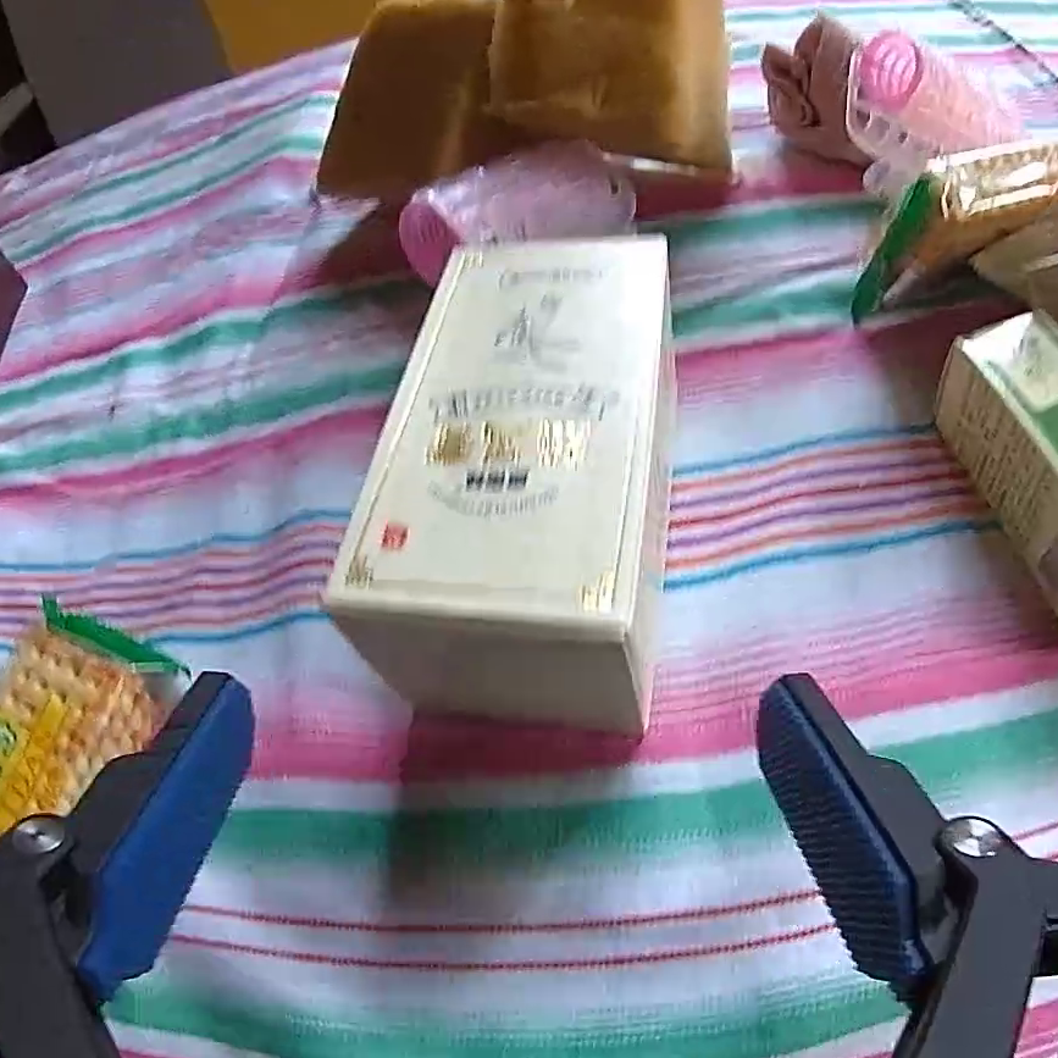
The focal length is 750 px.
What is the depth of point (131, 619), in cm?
19.1
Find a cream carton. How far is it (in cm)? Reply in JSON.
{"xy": [494, 577], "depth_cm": 11.6}
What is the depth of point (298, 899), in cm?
13.3
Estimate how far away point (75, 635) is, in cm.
17.2
